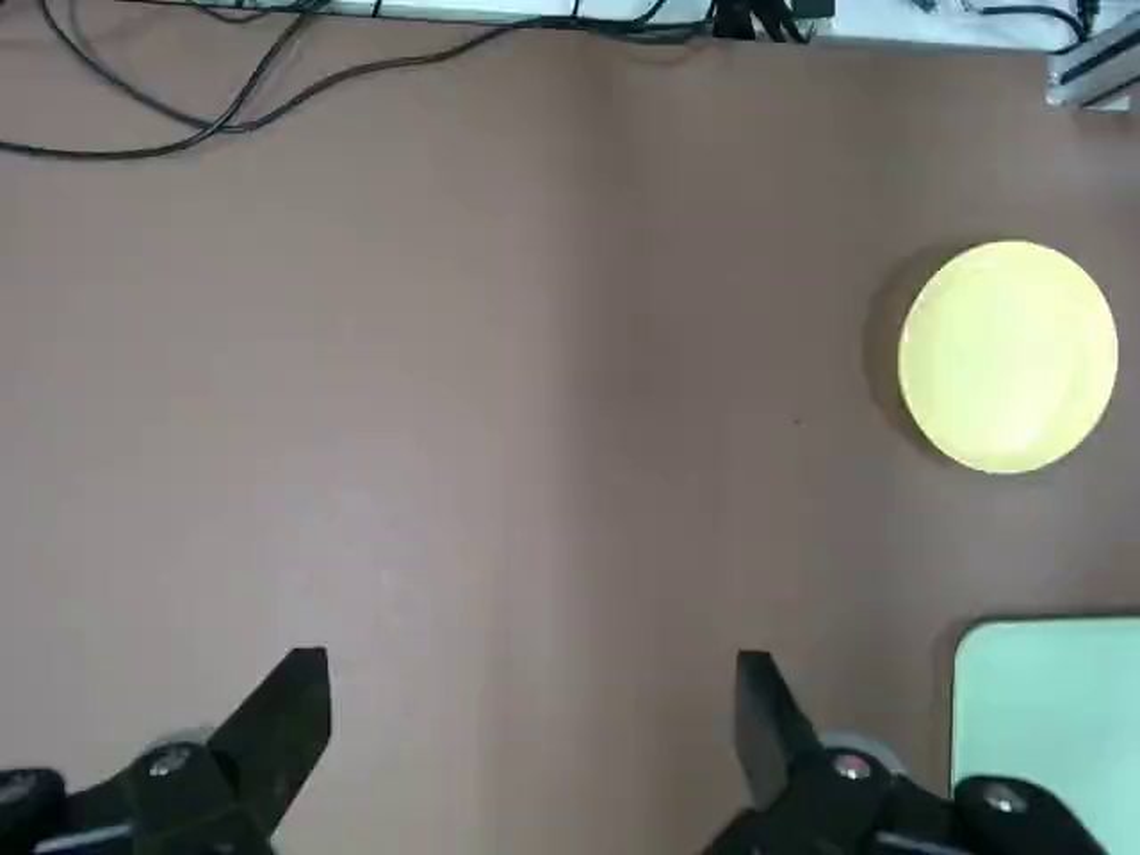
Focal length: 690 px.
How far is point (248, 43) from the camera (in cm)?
51.4
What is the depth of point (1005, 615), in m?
0.583
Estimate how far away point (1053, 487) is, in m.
0.581
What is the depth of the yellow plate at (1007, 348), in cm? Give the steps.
True span ≈ 18.7 cm
Opposite edges: (1008, 241), (1008, 472)
Span in pixels = 472 - 241 = 231 px
Depth = focal length * true span / span in pixels = 690 * 18.7 / 231 = 55.9 cm
